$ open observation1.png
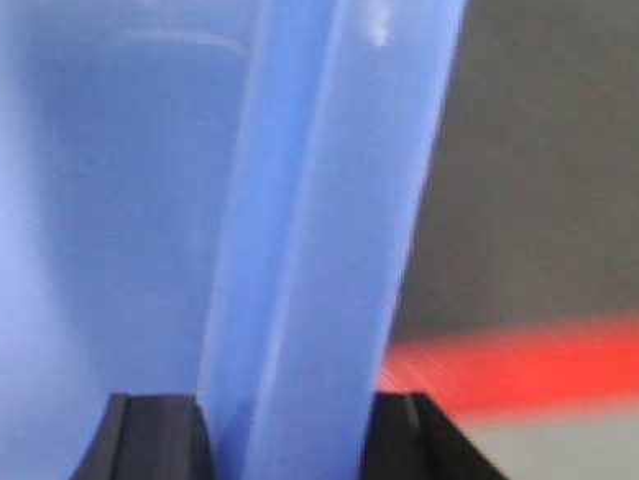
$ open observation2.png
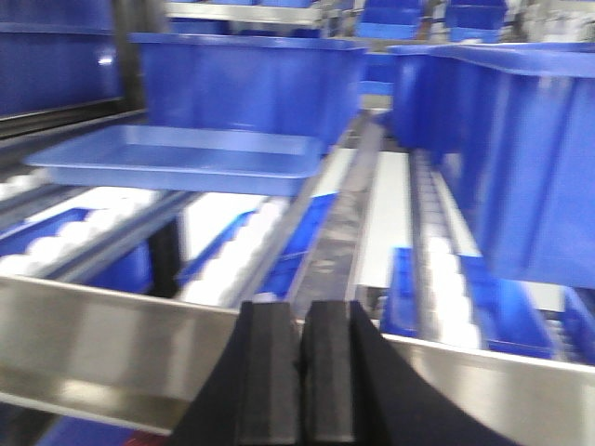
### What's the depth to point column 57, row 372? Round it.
27 centimeters.

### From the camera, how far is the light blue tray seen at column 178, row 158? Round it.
Depth: 65 centimeters.

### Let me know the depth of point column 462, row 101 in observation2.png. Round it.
It's 49 centimeters away.

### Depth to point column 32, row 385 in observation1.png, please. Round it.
Estimated at 16 centimeters.

